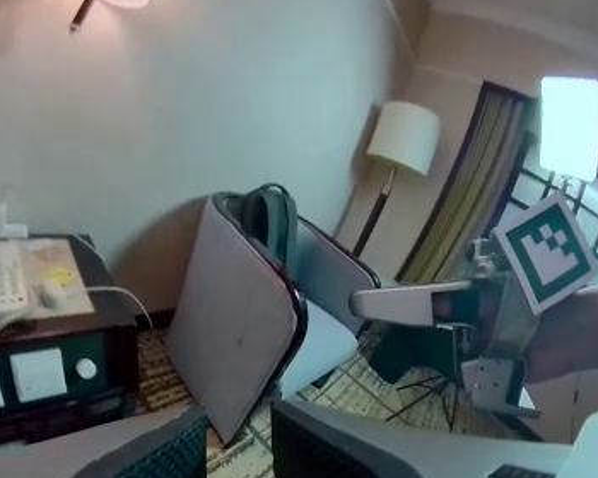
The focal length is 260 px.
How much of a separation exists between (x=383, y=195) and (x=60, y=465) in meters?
1.950

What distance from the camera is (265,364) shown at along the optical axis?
2.053 ft

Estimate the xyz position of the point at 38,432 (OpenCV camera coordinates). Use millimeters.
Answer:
(-466, 355, 242)

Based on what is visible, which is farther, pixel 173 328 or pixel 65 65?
pixel 173 328

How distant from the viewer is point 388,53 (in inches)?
64.31

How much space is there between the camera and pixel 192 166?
34.78 inches

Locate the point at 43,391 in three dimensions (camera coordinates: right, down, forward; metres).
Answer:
(-0.420, 0.253, 0.255)

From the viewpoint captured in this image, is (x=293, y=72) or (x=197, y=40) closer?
(x=197, y=40)

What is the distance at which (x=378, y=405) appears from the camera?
4.296ft

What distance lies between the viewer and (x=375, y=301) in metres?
0.218

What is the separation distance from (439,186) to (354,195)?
25.73 inches

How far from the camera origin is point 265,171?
3.970 ft

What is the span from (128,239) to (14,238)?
0.385 metres

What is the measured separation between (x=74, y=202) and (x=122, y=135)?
247 mm

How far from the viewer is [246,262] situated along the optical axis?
69.6 centimetres

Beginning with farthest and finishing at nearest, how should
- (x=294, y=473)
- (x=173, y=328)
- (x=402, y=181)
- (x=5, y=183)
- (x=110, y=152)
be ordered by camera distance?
(x=402, y=181)
(x=173, y=328)
(x=110, y=152)
(x=5, y=183)
(x=294, y=473)

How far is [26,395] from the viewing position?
228 millimetres

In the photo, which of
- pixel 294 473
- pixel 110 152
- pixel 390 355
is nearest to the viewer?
pixel 294 473

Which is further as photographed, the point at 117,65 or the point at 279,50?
the point at 279,50

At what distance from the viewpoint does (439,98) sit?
6.405 feet

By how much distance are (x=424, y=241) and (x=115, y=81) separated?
211.0 centimetres

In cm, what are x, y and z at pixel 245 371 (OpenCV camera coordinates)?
(-14.2, 37.6, 66.5)

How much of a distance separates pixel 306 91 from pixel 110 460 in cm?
138.3
